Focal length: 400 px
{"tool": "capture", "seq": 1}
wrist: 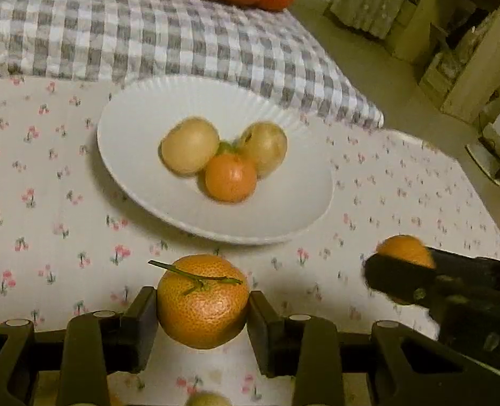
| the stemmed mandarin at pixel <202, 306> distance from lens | 13.5 cm. |
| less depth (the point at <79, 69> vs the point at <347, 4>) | The point at <79, 69>. |
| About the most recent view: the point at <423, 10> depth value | 202.2 cm. |
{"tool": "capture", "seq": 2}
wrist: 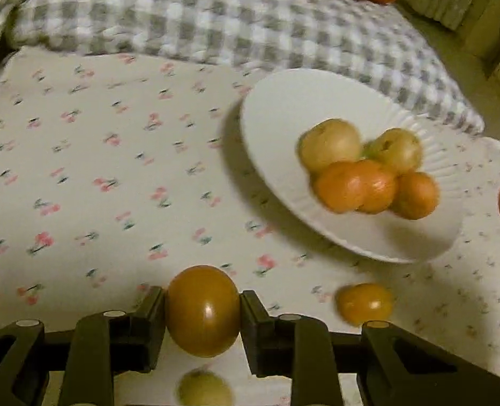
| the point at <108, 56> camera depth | 35.1 cm. |
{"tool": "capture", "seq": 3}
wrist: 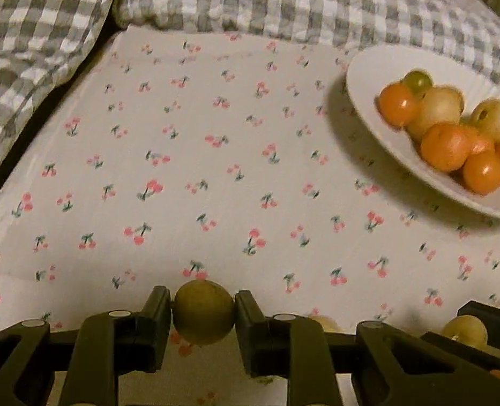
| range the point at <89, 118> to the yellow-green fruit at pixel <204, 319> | 21.3 cm. |
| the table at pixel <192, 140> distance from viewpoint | 29.0 cm. |
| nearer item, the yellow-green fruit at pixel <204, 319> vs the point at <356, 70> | The yellow-green fruit at pixel <204, 319>. |
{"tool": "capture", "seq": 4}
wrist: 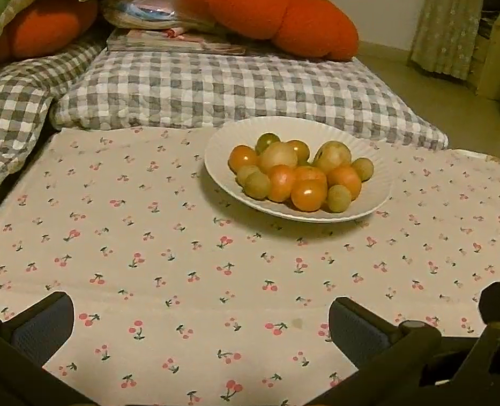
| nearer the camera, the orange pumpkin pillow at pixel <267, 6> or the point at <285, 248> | The point at <285, 248>. |
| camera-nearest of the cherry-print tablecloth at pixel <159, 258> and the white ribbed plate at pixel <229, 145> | The cherry-print tablecloth. |
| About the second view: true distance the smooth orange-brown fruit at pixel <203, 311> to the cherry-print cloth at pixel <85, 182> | 17.5 cm. |
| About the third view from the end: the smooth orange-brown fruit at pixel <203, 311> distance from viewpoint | 13.5 cm. |
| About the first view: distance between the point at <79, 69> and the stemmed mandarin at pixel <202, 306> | 35.7 cm. |
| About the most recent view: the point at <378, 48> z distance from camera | 236.9 cm. |
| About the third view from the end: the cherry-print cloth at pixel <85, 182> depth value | 26.8 cm. |
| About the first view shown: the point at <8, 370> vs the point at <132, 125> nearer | The point at <8, 370>. |
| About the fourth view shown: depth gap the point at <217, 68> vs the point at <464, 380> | 51.7 cm. |
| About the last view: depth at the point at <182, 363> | 27.6 cm. |
